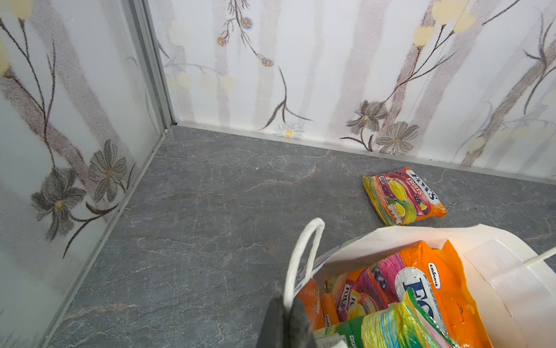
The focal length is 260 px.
deeper of point (208, 87) and the orange packet near (441, 274) = point (208, 87)
point (336, 28) → the orange packet near (441, 274) length (millimeters) = 420
nearer item, point (98, 216) vs point (497, 293) = point (497, 293)
camera-to-point (109, 182) distance (millimeters) = 480
point (75, 67) vs point (336, 28) closest = point (75, 67)
point (453, 245) distance to camera (millimeters) = 263
d(point (497, 293), point (109, 182)) (millimeters) = 583
